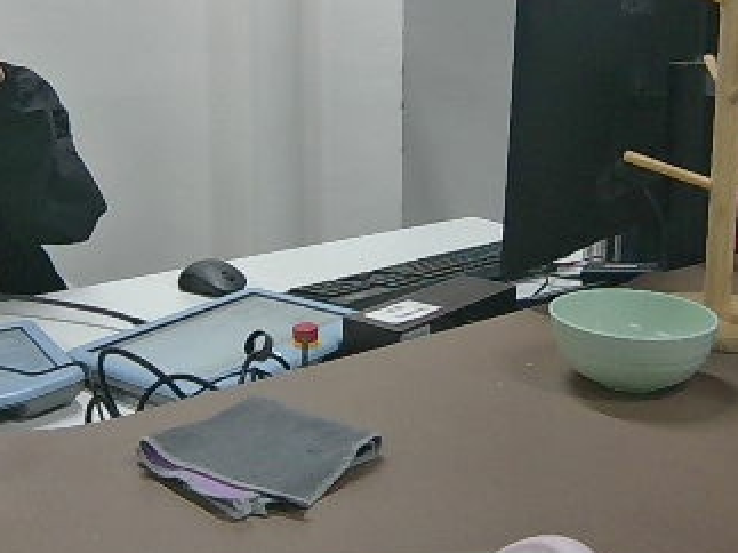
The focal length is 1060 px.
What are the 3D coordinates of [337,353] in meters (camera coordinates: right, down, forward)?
(-0.035, 0.083, 1.177)

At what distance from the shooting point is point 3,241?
1.417 m

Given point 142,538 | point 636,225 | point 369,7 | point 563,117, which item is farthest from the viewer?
point 369,7

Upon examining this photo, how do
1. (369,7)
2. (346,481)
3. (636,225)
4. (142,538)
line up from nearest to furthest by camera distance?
(142,538) → (346,481) → (636,225) → (369,7)

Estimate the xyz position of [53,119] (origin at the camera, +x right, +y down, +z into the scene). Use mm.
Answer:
(-404, -201, 1348)

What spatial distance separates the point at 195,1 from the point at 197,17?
0.043 m

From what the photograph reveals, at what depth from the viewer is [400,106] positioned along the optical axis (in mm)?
2512

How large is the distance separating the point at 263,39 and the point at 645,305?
192.1 cm

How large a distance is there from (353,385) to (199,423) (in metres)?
0.156

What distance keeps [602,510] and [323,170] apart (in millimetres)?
2139

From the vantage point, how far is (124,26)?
107.08 inches

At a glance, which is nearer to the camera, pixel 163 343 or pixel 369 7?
pixel 163 343

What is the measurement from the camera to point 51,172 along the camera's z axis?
4.437 ft

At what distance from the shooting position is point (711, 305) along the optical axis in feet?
3.300

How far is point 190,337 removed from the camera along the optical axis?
1.221 m

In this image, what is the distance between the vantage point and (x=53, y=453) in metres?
0.744

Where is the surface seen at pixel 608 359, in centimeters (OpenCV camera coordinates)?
(18.6, 6.4, 83.5)

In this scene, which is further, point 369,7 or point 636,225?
point 369,7

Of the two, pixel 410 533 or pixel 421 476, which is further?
pixel 421 476

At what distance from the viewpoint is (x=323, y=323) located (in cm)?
124.0

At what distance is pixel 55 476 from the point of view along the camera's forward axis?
709 millimetres

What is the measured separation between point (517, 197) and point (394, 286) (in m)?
0.369

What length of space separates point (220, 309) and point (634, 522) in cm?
75.4
